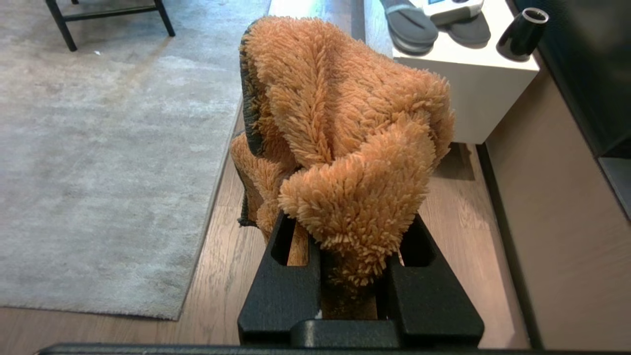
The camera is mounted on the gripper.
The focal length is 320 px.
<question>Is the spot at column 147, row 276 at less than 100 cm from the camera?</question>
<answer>yes</answer>
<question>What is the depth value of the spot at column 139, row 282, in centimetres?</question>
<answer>83.4 cm</answer>
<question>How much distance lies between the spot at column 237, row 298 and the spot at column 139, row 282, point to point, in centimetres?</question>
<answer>26.5 cm</answer>
